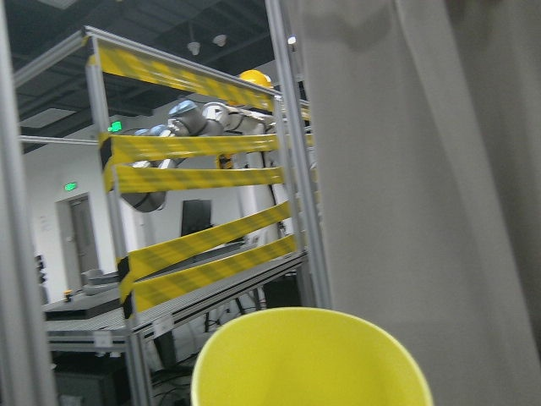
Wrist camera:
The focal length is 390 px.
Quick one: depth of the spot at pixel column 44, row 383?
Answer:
About 34.2 cm
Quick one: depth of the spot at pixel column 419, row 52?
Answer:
About 66.9 cm
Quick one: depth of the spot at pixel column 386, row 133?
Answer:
About 77.4 cm
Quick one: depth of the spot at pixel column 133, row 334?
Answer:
About 118.6 cm
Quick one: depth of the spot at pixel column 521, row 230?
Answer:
About 65.1 cm
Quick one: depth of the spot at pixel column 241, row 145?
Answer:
About 191.4 cm
